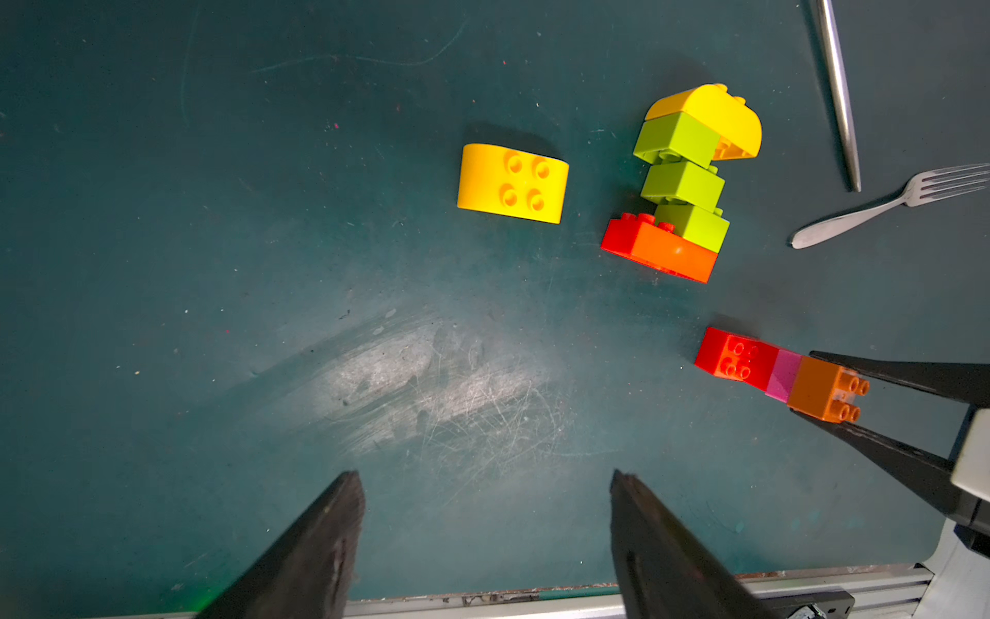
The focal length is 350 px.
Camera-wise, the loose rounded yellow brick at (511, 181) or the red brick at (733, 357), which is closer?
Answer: The loose rounded yellow brick
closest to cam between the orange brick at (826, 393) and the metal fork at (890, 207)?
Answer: The orange brick
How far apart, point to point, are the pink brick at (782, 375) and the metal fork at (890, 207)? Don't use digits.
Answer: One hundred ninety-eight millimetres
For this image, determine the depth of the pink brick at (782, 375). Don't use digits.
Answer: Two hundred forty-two millimetres
